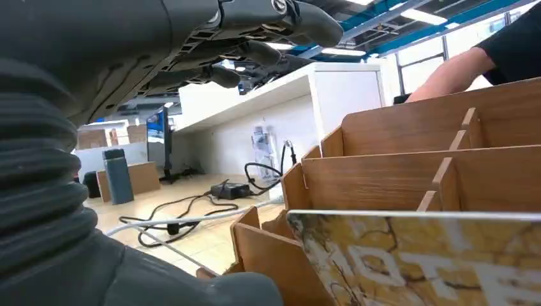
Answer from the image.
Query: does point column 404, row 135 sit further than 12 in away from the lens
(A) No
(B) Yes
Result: (A) No
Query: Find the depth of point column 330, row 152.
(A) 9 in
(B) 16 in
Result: (A) 9 in
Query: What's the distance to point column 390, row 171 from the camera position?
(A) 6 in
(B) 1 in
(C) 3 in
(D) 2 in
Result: (A) 6 in
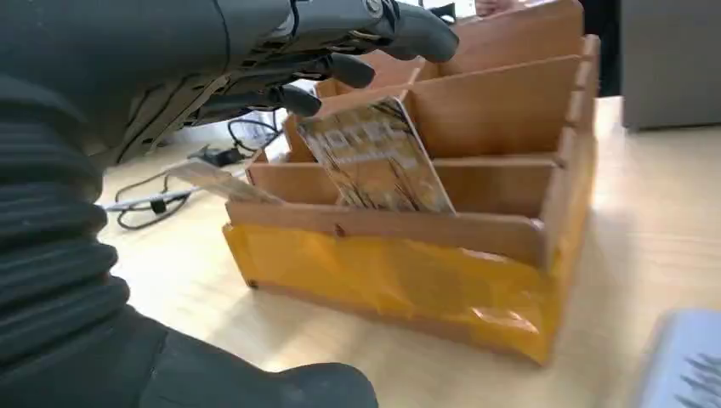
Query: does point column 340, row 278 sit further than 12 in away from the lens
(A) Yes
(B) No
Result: (B) No
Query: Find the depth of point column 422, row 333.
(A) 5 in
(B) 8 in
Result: (B) 8 in
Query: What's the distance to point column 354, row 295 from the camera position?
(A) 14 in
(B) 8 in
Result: (B) 8 in
